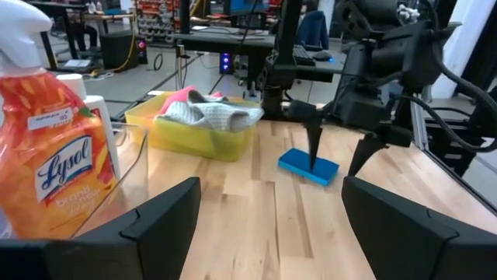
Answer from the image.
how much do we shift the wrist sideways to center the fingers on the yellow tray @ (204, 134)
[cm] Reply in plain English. The sideways correction needed to align the end effector with the yellow tray @ (204, 134) is 10.1 cm to the left.
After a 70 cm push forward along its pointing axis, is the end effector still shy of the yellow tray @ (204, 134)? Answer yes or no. No
